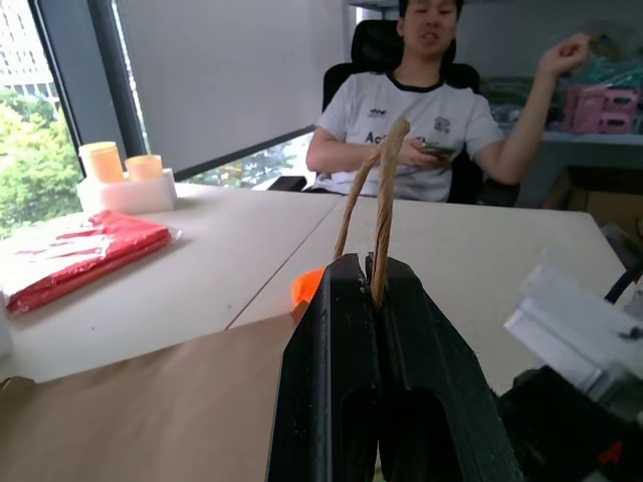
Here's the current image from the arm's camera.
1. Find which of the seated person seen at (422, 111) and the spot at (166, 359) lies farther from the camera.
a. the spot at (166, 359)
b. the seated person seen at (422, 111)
b
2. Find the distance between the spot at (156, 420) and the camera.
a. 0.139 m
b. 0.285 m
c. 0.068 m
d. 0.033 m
b
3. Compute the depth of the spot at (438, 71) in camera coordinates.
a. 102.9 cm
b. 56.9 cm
a
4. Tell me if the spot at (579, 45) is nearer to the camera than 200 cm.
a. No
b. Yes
b
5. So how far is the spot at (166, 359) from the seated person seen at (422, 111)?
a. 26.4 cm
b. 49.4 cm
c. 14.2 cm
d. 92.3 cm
d
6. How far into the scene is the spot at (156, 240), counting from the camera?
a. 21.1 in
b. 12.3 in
a
